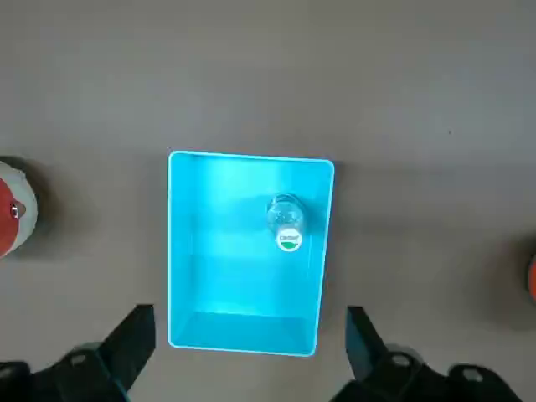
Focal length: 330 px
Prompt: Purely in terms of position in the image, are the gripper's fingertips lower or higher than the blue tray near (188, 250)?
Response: In the image, the gripper's fingertips appear lower than the blue tray near (188, 250).

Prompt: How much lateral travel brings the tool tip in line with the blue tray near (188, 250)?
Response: Approximately 14.3 centimeters left.

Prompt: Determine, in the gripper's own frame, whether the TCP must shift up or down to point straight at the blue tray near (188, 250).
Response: Go down.

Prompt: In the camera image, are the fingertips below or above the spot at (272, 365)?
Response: In the camera image, the fingertips are above the spot at (272, 365).

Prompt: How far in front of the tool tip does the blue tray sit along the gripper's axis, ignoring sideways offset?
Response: It's 41.7 centimeters.

